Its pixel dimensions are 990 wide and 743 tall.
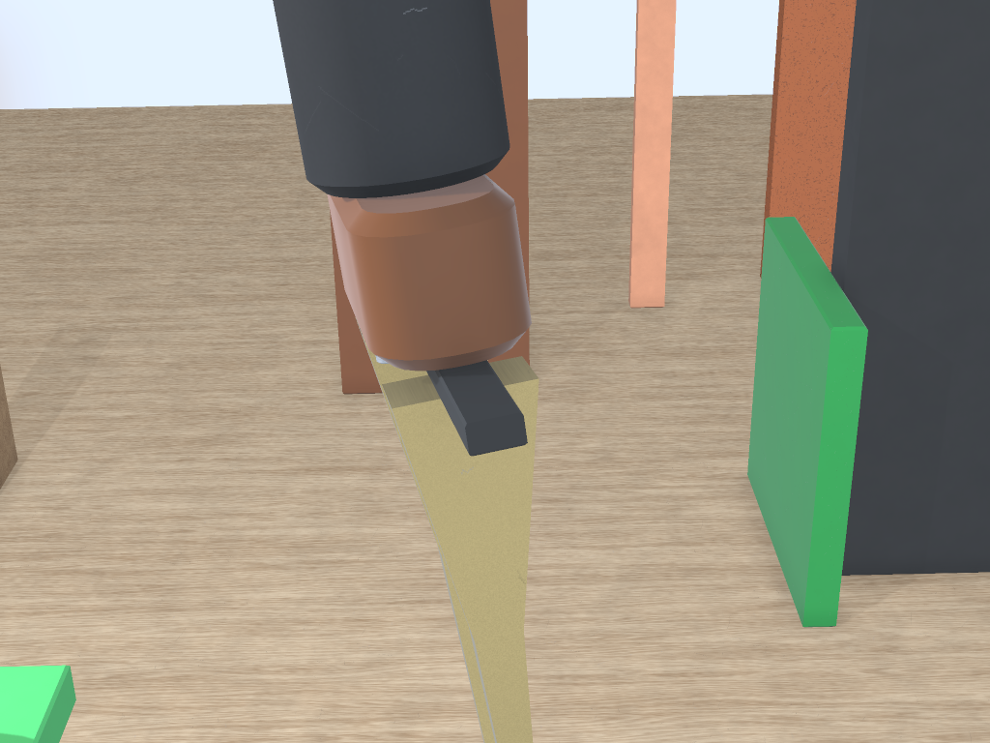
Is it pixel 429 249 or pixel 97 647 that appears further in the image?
pixel 97 647

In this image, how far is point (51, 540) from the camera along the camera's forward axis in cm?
240.2

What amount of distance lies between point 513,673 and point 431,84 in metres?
0.123

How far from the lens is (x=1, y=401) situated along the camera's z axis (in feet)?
8.438

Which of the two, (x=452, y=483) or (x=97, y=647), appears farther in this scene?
(x=97, y=647)

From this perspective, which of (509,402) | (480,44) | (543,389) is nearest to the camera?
(509,402)

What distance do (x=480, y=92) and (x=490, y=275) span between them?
37mm

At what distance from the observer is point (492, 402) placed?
0.784 feet

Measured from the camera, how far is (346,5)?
0.250 m

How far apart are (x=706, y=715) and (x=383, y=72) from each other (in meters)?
1.813

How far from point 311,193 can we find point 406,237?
12.956 feet

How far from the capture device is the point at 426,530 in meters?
2.410

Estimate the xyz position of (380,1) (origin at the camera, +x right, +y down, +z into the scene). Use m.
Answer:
(-0.021, -0.066, 0.249)

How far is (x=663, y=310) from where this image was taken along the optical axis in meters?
3.280

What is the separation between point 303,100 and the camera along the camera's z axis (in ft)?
0.866

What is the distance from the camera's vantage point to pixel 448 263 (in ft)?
0.818

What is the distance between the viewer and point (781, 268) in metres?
2.230

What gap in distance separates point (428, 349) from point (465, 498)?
0.115 ft

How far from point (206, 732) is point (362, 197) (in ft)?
5.896

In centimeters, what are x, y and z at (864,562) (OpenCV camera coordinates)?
(59.9, 30.9, 225.0)

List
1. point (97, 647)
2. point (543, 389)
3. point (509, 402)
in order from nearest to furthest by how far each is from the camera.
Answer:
point (509, 402), point (97, 647), point (543, 389)

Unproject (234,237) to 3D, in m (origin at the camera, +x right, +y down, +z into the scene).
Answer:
(-0.710, -0.365, 3.786)
